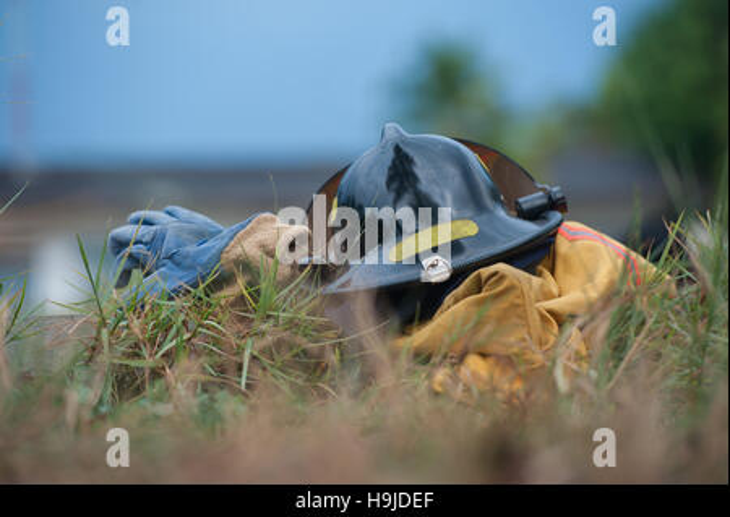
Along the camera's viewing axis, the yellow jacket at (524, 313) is 4 ft out.
